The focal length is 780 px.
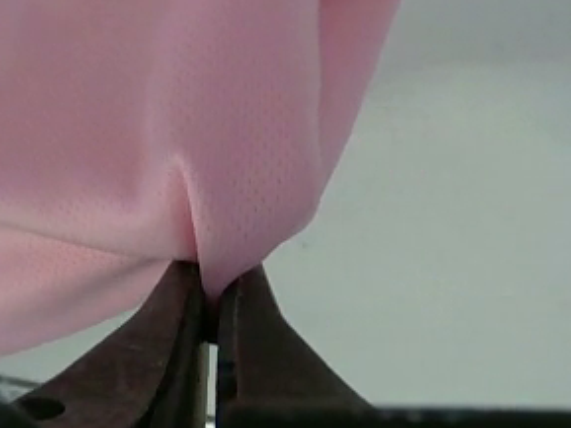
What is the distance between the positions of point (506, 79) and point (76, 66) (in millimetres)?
130

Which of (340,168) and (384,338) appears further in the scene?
(384,338)

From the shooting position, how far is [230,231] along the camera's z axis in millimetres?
127

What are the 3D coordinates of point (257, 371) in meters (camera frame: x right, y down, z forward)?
(-0.003, 0.017, 0.086)

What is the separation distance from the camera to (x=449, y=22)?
0.761 feet

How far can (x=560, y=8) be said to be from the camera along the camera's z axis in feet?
0.722

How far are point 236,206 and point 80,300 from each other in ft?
0.172

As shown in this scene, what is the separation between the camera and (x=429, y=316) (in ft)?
1.063

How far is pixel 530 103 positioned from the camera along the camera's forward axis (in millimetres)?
244

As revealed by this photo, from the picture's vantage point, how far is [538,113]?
0.245 m

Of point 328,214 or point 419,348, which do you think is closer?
point 328,214

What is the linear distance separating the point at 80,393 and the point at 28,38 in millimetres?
148

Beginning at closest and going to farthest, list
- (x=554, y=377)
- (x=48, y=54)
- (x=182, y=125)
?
(x=182, y=125), (x=48, y=54), (x=554, y=377)

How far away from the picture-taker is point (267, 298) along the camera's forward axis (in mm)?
114

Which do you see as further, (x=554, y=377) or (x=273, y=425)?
(x=554, y=377)

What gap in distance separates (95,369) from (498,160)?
201 millimetres

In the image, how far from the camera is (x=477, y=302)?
310 millimetres

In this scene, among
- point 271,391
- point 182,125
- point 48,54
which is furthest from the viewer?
point 48,54

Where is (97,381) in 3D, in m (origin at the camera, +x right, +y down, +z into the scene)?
(-0.020, 0.018, 0.082)

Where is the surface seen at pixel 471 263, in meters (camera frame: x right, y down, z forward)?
(0.069, 0.018, 0.297)

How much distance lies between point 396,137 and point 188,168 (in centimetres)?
15.4

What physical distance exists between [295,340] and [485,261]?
21.1 cm

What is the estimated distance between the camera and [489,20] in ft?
0.749
